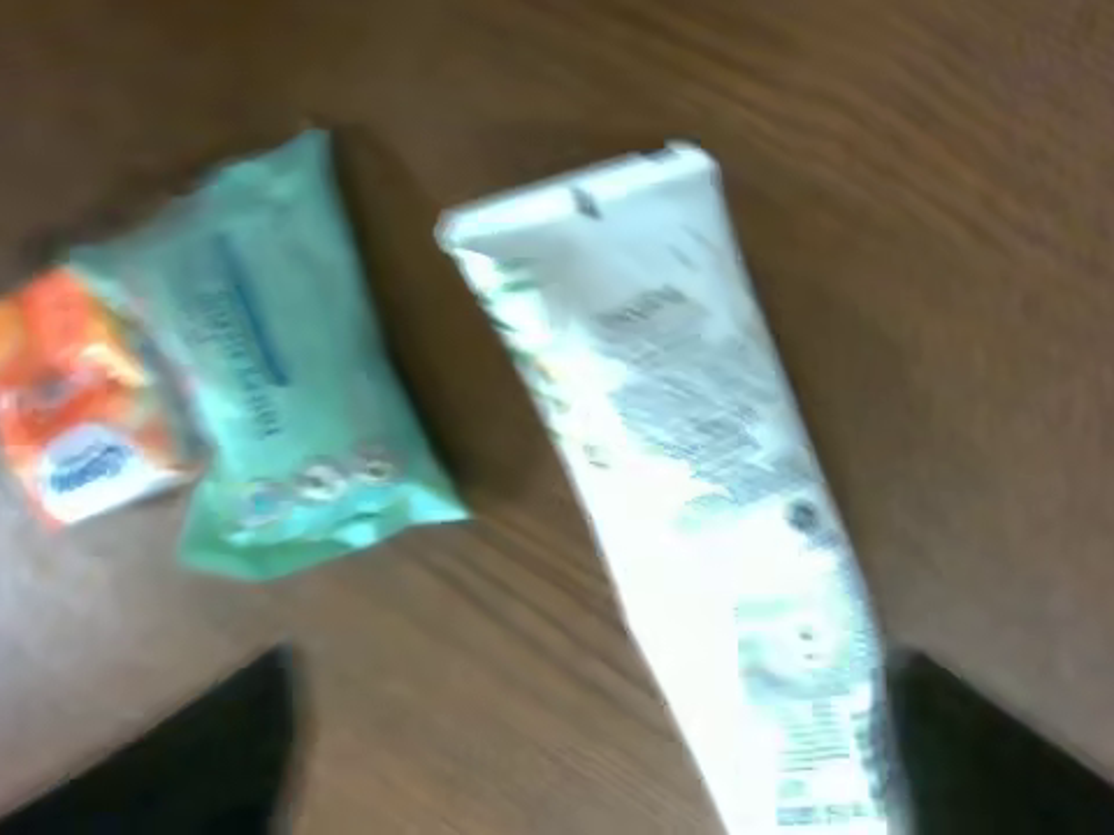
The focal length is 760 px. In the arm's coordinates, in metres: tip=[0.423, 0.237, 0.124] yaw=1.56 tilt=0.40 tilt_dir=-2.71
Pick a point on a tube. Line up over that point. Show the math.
Tube: pixel (718, 502)
Spot straight below the gripper: (662, 502)
Offset right in the picture ≈ 0.017 m
Offset up in the picture ≈ 0.006 m
Picture right, in the arm's axes = (cos(yaw), sin(yaw)) = (cos(1.56), sin(1.56)) = (0.011, 1.000)
Picture up, in the arm's axes = (-sin(yaw), cos(yaw)) = (-1.000, 0.011)
Move = offset right · picture right + offset up · picture up = 0.017 · (0.011, 1.000) + 0.006 · (-1.000, 0.011) = (-0.006, 0.017) m
New position = tip + move = (0.423, 0.237) + (-0.006, 0.017) = (0.417, 0.254) m
Length of the move = √((-0.006)² + 0.017²) = 0.018 m
Lined up already (within 0.02 m)? 0.018 < 0.02, so yes
